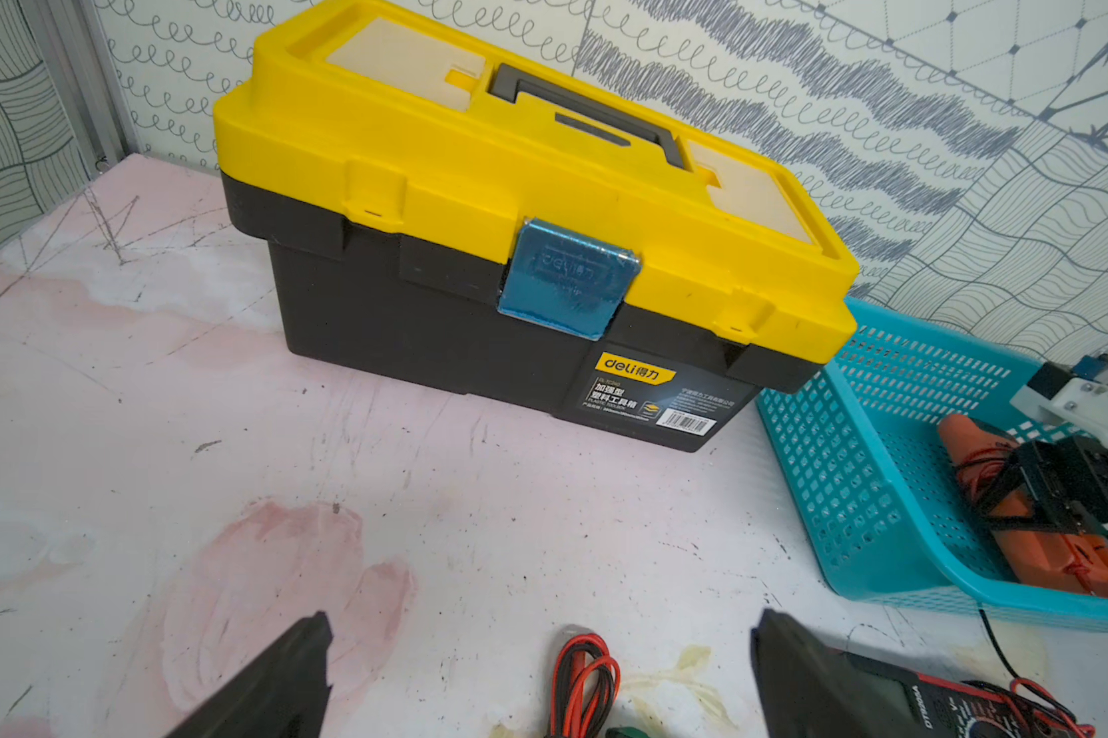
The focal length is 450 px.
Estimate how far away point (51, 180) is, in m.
0.391
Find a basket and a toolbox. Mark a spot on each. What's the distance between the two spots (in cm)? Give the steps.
Basket: pixel (905, 550), depth ~ 27.5 cm
Toolbox: pixel (523, 245), depth ~ 22.8 cm
Offset in the image plane ~ 28.3 cm
Depth offset = 27.5 - 22.8 = 4.7 cm
Total distance = sqrt(offset in the image plane**2 + depth offset**2) = sqrt(28.3**2 + 4.7**2) = 28.7 cm
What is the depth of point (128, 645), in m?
0.201
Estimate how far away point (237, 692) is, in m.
0.071
